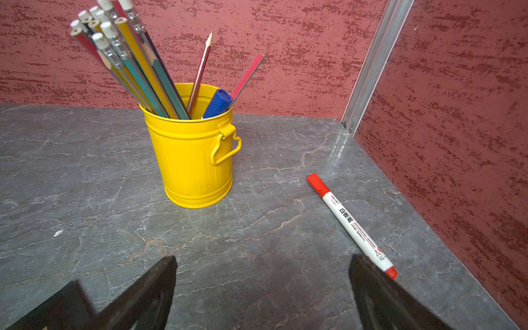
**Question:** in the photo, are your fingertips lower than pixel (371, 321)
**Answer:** No.

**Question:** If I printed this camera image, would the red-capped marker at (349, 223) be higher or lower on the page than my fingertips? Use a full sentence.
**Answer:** In the camera image, the red-capped marker at (349, 223) appears higher than the fingertips.

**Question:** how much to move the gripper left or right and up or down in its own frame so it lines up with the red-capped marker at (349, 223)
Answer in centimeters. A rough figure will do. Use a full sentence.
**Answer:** Aligning the claw with the red-capped marker at (349, 223) in gripper coordinates takes 11 cm to the right and 8 cm down.

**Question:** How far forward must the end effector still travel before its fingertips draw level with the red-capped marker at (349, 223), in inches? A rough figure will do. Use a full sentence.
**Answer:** Measured along the approach axis, the fingertips are short of the red-capped marker at (349, 223) by 4 in.

